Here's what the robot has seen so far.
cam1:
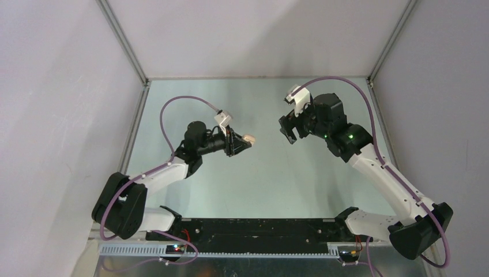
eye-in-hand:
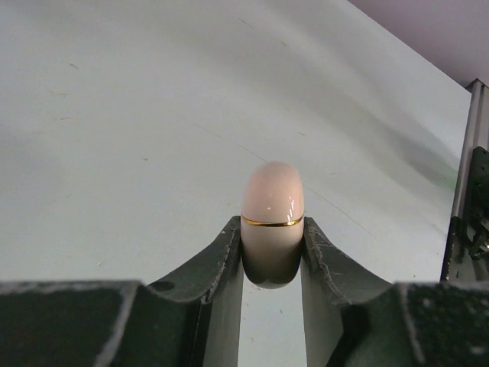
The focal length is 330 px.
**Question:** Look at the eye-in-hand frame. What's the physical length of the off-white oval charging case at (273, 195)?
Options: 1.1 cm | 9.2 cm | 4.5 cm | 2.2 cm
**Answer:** 4.5 cm

